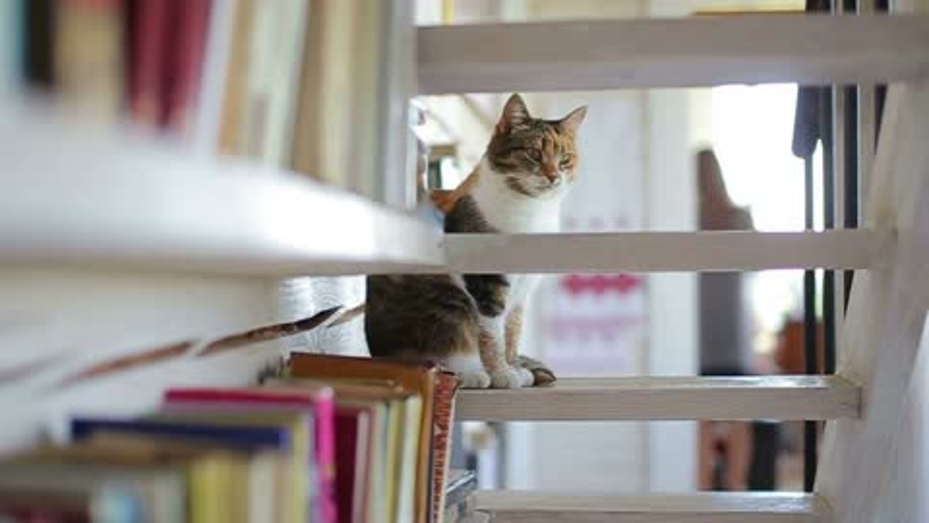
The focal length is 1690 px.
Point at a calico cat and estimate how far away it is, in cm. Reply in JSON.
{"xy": [480, 301], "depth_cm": 236.1}
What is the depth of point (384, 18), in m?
1.77
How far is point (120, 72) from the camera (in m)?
1.30
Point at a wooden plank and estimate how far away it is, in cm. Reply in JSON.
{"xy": [666, 252], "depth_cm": 199.3}
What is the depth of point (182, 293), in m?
1.70
